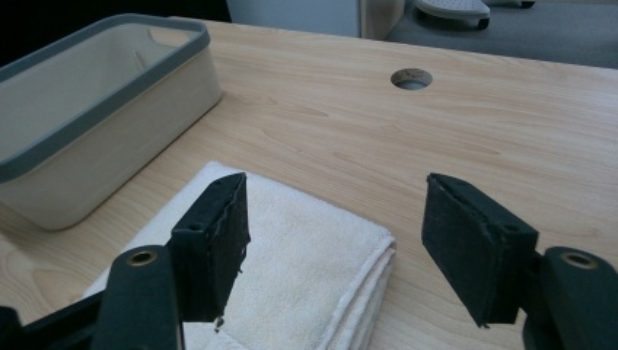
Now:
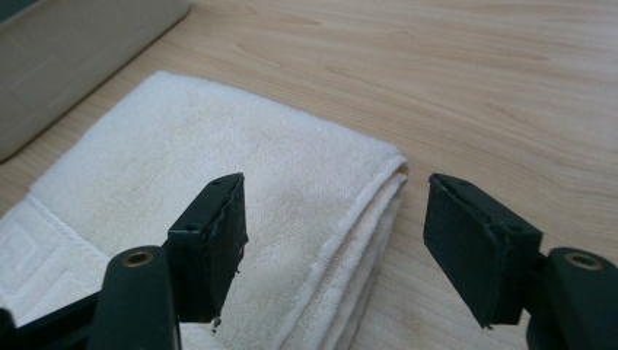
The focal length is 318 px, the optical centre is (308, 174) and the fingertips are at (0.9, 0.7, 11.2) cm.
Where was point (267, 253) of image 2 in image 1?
[301, 304]
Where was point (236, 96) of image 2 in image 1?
[275, 188]
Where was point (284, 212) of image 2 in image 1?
[313, 275]
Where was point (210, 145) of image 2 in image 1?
[257, 224]
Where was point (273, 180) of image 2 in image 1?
[304, 252]
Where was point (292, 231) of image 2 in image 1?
[318, 289]
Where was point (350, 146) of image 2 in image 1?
[356, 229]
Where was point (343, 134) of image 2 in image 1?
[351, 220]
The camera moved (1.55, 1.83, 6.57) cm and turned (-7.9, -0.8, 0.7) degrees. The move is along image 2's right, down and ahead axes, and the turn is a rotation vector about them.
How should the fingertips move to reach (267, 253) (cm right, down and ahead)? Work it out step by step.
Same point in image 1: (301, 304)
Lens distortion: small
With the camera's turn undone = (301, 304) rotated by (7.9, 0.8, -0.7) degrees = (307, 255)
Parallax in x = 307 − 267 = 40 px
Pixels from centre = 307 − 308 = -1 px
Depth = (focal length × move right − pixels from centre × move ahead) ÷ parallax = (318 × 1.55 − (-1) × 6.57) ÷ 40 = (492.9 − (-6.57)) ÷ 40 = 499.47 ÷ 40 = 12.5 cm
Right of the camera = (x − centre x) × depth ÷ focal length = (267 − 308) × 12.5 ÷ 318 = -1.6 cm
Down from the camera = (y − centre y) × depth ÷ focal length = (253 − 174) × 12.5 ÷ 318 = 3.1 cm
Offset = (right, down, depth) − fingertips = (-1.6, 3.1, 12.5) − (0.9, 0.7, 11.2) = (-2.5, 2.4, 1.3) cm
Between the fingers? no
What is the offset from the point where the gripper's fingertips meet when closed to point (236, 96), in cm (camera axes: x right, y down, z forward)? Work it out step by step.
Same point in image 1: (275, 188)
Lens distortion: small
With the camera's turn undone = (275, 188) rotated by (7.9, 0.8, -0.7) degrees = (279, 144)
Parallax in y = 144 − 96 = 48 px
Pixels from centre = 144 − 174 = -30 px
Depth = (focal length × move down − pixels from centre × move ahead) ÷ parallax = (318 × 1.83 − (-30) × 6.57) ÷ 48 = (581.94 − (-197.1)) ÷ 48 = 779.04 ÷ 48 = 16.2 cm
Right of the camera = (x − centre x) × depth ÷ focal length = (236 − 308) × 16.2 ÷ 318 = -3.7 cm
Down from the camera = (y − centre y) × depth ÷ focal length = (96 − 174) × 16.2 ÷ 318 = -4.0 cm
Offset = (right, down, depth) − fingertips = (-3.7, -4.0, 16.2) − (0.9, 0.7, 11.2) = (-4.6, -4.7, 5.0) cm
Between the fingers? no
